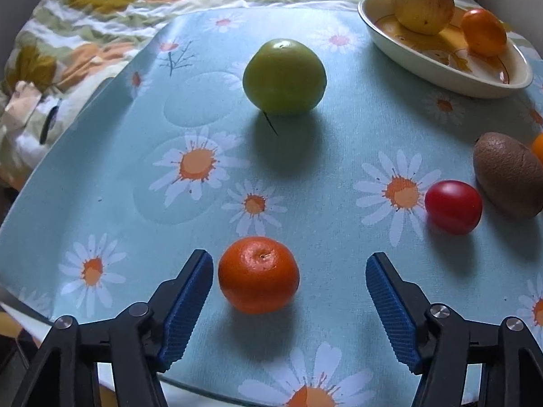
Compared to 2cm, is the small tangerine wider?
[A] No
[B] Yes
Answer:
[B] Yes
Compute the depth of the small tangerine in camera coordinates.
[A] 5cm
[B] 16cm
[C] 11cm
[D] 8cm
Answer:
[C] 11cm
